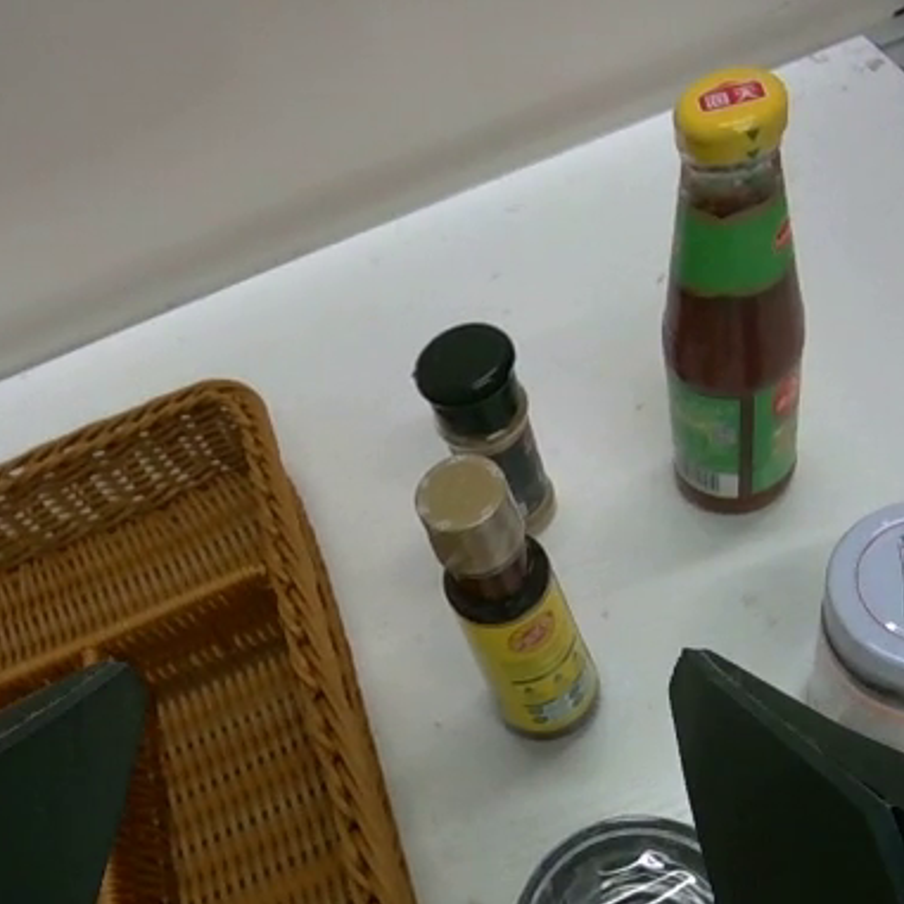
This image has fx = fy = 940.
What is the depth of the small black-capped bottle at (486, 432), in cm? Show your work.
Actual size: about 3.4 cm
Opposite edges: (447, 443), (527, 421)
Size in pixels = sqrt((527 - 447)^2 + (443 - 421)^2) = 83 px
Depth = focal length * actual size / size in pixels = 940 * 3.4 / 83 = 38.5 cm
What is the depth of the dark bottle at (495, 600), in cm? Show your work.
Actual size: about 3.3 cm
Opposite edges: (460, 617), (553, 575)
Size in pixels = sqrt((553 - 460)^2 + (617 - 575)^2) = 102 px
Depth = focal length * actual size / size in pixels = 940 * 3.3 / 102 = 30.4 cm
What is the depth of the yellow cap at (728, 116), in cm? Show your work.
Actual size: about 3.2 cm
Opposite edges: (675, 116), (786, 116)
Size in pixels = 786 - 675 = 111 px
Depth = focal length * actual size / size in pixels = 940 * 3.2 / 111 = 27.1 cm
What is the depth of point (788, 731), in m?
0.103
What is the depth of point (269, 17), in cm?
51.1
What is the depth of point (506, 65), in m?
0.565
